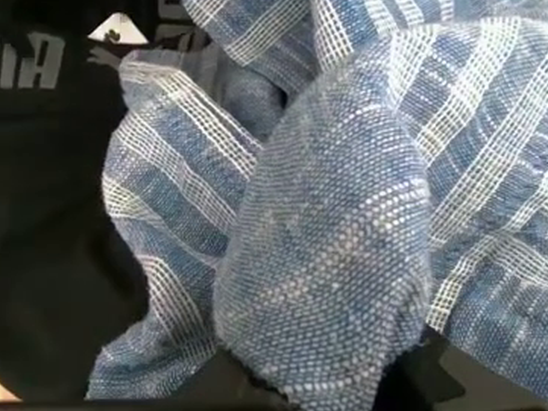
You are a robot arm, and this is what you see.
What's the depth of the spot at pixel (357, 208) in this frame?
70 mm
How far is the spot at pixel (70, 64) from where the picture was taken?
214 mm
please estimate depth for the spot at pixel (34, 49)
209 mm
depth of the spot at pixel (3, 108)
205 mm
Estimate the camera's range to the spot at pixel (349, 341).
66 mm
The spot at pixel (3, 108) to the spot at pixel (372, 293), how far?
194 mm
